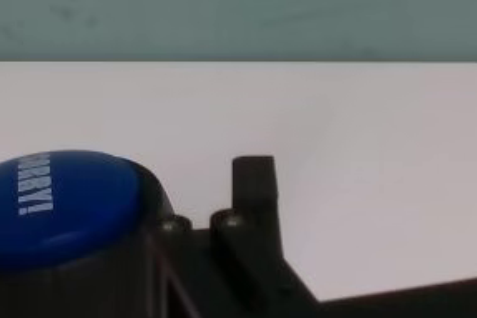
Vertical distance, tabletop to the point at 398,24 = 18 mm.
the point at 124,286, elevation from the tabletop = 18 mm.
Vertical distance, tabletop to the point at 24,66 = 0 mm.
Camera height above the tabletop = 183 mm.
